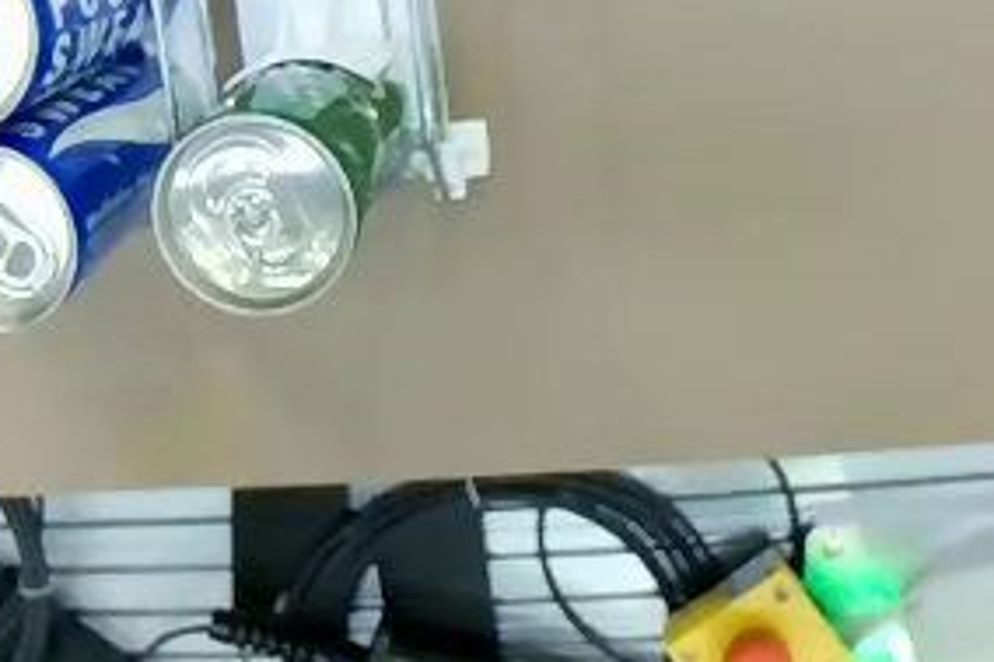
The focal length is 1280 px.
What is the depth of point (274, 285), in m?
0.317
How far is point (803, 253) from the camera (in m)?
0.464
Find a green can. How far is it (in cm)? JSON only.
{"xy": [264, 197], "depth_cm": 30.7}
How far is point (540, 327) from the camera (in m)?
0.475
